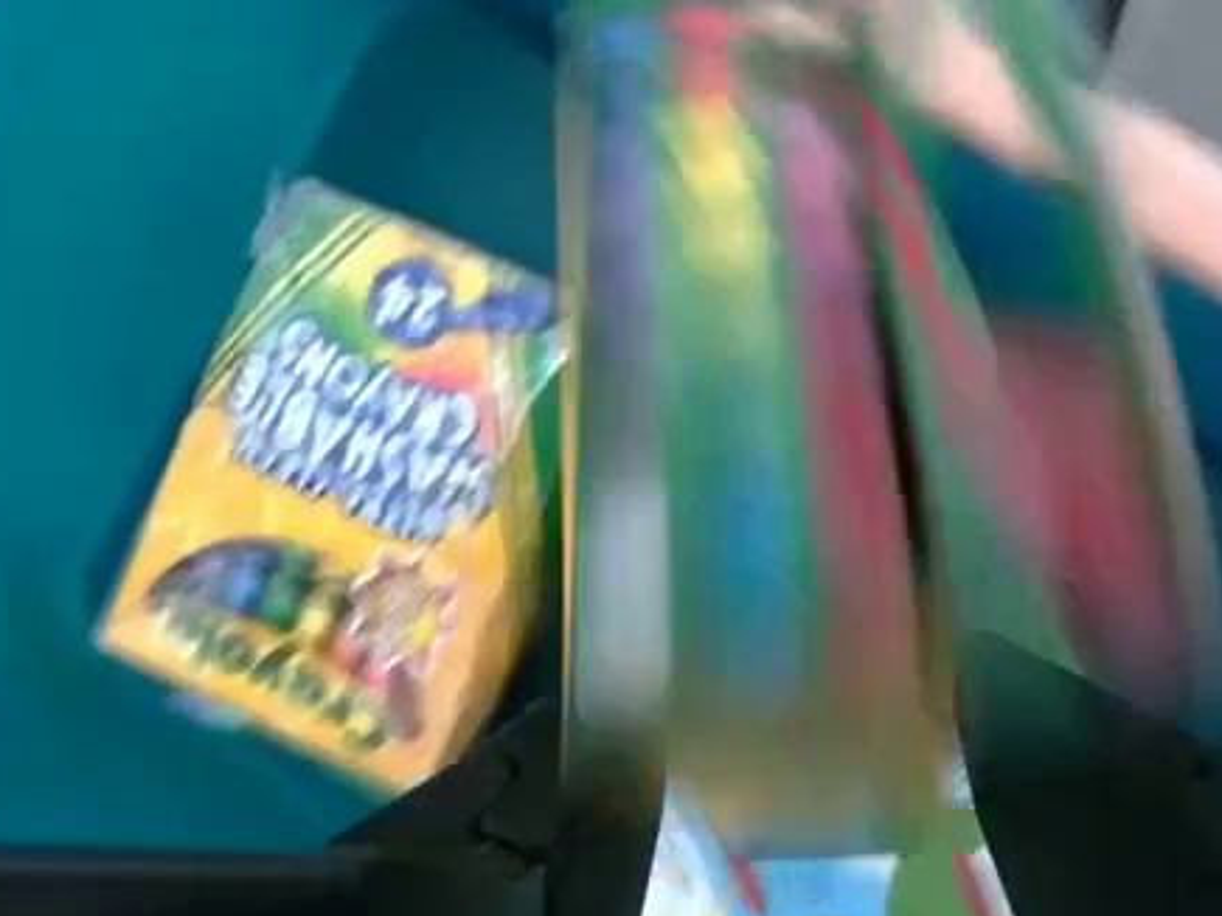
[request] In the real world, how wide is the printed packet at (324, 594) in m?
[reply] 0.07
